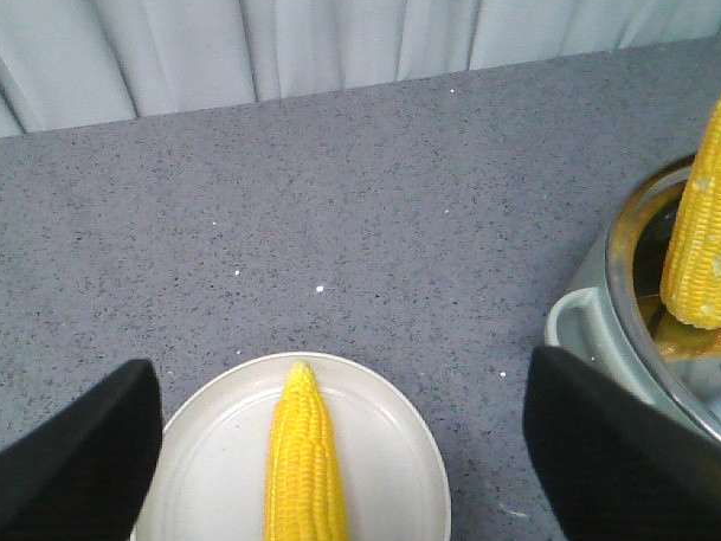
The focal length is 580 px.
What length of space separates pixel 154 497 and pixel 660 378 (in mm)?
300

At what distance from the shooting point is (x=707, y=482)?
74mm

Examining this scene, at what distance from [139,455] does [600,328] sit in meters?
0.28

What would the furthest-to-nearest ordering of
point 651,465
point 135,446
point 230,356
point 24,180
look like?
point 24,180 > point 230,356 > point 135,446 > point 651,465

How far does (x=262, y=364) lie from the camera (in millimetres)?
424

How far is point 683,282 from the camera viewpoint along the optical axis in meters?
0.38

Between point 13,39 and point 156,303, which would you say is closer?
point 156,303

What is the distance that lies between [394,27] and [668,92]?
0.986 ft

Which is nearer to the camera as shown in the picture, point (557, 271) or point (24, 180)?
point (557, 271)

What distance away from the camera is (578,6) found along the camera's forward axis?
632 mm

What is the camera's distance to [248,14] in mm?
562

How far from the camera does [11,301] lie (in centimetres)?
48.6

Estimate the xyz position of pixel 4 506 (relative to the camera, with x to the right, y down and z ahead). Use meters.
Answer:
(-0.042, 0.028, 0.070)

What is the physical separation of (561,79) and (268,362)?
0.46 metres

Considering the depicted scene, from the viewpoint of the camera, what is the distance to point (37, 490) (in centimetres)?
7.4

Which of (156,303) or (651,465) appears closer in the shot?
(651,465)

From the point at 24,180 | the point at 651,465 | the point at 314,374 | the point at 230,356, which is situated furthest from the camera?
the point at 24,180

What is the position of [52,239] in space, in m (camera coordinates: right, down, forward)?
(-0.276, -0.028, 0.524)

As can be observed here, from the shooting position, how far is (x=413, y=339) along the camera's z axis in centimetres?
46.5

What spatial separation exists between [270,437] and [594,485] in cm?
31.0

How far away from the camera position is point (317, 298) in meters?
0.48

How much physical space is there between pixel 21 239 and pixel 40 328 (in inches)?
4.07

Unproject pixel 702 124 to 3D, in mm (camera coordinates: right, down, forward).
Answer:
(344, -147, 607)
